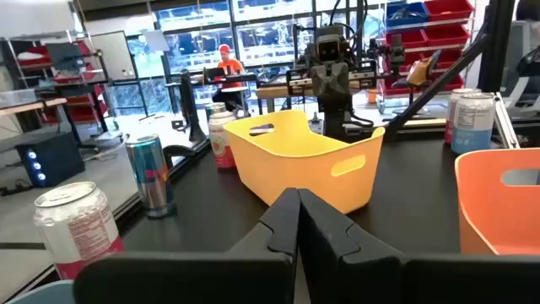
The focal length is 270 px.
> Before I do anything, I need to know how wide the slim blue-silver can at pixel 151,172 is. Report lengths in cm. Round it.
5 centimeters
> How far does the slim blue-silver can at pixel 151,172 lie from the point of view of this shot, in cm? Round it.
45 centimeters
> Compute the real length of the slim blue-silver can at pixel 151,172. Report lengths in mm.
135 millimeters
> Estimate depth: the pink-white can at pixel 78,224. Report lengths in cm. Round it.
28 centimeters
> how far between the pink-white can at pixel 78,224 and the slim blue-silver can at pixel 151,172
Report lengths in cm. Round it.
17 centimeters
